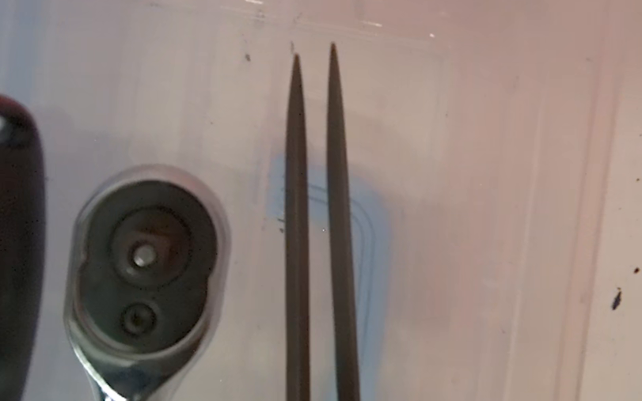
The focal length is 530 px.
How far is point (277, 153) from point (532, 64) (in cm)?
11.5

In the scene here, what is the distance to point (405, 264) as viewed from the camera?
22.2 cm

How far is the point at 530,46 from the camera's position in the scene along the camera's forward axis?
22.1cm

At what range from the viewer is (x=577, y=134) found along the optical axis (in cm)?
22.4

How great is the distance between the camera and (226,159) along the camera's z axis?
21.6 cm

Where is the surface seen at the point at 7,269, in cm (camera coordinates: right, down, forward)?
(-5.0, 1.0, 9.2)

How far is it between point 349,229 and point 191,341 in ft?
0.421

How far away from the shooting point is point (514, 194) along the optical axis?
224 millimetres

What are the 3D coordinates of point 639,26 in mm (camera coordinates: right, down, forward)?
(142, -73, 223)

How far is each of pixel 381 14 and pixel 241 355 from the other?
0.142m

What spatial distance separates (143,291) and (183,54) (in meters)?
0.138

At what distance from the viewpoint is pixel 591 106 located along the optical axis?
8.80 inches

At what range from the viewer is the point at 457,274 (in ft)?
0.734

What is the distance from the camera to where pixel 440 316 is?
224 mm

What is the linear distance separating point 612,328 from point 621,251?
33mm

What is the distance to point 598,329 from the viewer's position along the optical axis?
22.9cm

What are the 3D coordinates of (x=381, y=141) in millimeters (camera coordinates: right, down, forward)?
(26, -23, 219)

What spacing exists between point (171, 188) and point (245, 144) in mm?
123
